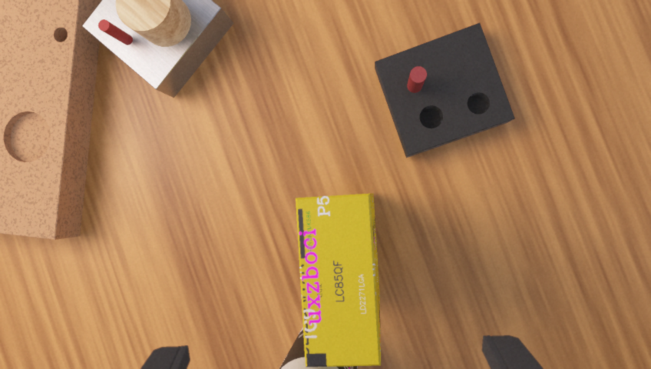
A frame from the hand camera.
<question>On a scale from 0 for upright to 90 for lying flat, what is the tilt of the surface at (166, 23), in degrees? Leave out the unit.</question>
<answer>1</answer>
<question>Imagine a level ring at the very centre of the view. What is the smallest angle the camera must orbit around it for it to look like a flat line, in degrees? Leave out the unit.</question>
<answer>84</answer>
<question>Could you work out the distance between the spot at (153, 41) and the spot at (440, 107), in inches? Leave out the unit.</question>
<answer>7.8</answer>
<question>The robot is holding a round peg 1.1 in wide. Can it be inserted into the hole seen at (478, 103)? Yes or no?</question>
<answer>No</answer>
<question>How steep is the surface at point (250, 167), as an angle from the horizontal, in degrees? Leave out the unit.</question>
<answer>0</answer>
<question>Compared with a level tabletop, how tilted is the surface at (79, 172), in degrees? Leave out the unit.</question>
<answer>90</answer>
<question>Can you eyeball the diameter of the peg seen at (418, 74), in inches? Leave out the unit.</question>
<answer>0.4</answer>
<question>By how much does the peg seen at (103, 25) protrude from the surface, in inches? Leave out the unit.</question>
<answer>1.2</answer>
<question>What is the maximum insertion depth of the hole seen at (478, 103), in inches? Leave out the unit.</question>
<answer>0.4</answer>
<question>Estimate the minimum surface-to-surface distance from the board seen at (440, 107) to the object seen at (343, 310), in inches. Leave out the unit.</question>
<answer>1.3</answer>
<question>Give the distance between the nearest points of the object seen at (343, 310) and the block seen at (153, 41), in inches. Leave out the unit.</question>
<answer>5.4</answer>
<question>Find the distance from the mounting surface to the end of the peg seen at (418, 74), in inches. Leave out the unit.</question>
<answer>1.2</answer>
